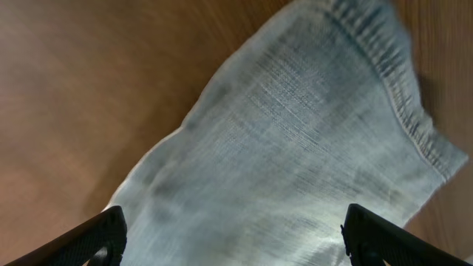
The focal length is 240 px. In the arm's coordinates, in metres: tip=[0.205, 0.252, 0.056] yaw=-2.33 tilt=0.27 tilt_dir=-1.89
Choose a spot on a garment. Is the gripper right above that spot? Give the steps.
Garment: pixel (306, 137)
Spot straight below the gripper: (210, 149)
Error right in the image ≈ 0.071 m
Error up in the image ≈ 0.002 m
Image right, in the arm's axes = (cos(yaw), sin(yaw)) = (cos(-2.33), sin(-2.33)) = (-0.688, -0.725)
Image up, in the arm's axes = (-sin(yaw), cos(yaw)) = (0.725, -0.688)
Move = error right · image right + error up · image up = 0.071 · (-0.688, -0.725) + 0.002 · (0.725, -0.688) = (-0.047, -0.053) m
New position = tip + move = (0.205, 0.252) + (-0.047, -0.053) = (0.158, 0.199) m
Distance to move = √((-0.047)² + (-0.053)²) = 0.071 m
Lined up (within 0.02 m)? 0.071 ≥ 0.02, so no
